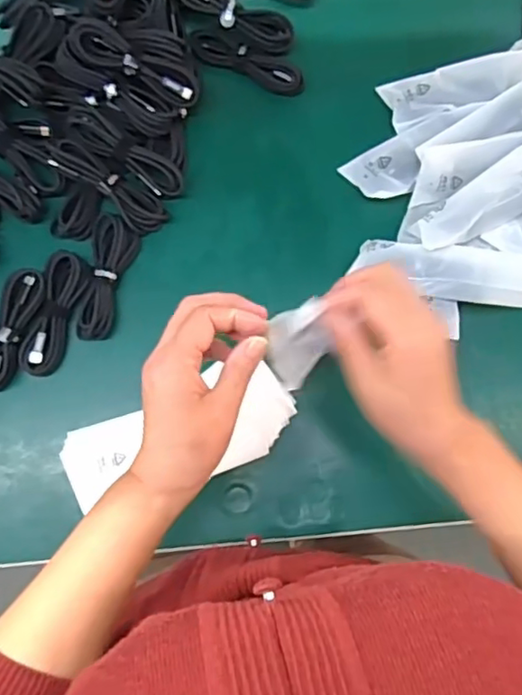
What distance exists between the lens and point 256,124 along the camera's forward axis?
1.919ft

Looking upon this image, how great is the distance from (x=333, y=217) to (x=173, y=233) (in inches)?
6.00

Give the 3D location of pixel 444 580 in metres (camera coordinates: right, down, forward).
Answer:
(0.074, 0.093, 0.236)

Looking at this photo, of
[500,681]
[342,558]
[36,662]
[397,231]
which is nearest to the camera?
[500,681]

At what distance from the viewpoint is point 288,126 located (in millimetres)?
588

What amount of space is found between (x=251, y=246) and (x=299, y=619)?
40.4 centimetres

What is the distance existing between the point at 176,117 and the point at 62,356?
9.59 inches

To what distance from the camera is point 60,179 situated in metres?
0.565

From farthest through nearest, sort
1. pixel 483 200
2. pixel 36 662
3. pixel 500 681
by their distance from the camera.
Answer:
1. pixel 483 200
2. pixel 36 662
3. pixel 500 681

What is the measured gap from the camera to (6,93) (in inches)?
21.86

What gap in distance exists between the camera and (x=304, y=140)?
1.925 feet

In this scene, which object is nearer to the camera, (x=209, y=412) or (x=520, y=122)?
(x=209, y=412)

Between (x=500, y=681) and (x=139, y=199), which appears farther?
(x=139, y=199)

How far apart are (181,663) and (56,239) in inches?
17.39

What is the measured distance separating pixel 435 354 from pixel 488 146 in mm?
264

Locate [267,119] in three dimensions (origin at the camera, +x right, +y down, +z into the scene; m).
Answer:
(0.007, -0.218, 0.587)

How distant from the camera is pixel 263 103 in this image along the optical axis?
1.932 ft

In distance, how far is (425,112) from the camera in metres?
0.568

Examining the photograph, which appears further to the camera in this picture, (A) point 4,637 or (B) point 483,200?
(B) point 483,200

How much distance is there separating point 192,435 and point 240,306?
0.300 ft

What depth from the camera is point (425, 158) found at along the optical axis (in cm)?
53.6

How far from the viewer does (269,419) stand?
531 mm

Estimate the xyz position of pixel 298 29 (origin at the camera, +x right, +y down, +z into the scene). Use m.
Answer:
(0.038, -0.315, 0.610)
